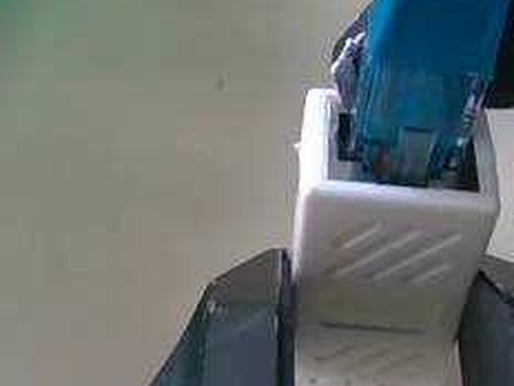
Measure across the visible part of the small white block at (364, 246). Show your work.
True span ≈ 1.9 cm
Endpoints: (293, 241), (483, 255)
Span in the image = √((483 - 293)² + (255 - 241)²) = 191 px
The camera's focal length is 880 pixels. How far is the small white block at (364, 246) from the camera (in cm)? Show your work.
Distance from the camera = focal length × true span / span in the image = 880 × 1.9 / 191 = 8.8 cm
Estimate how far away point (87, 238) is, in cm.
12.3
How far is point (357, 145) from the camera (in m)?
0.083
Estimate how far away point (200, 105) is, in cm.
13.6
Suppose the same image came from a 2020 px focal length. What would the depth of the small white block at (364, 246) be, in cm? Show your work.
Distance from the camera = focal length × true span / span in the image = 2020 × 1.9 / 191 = 20.1 cm
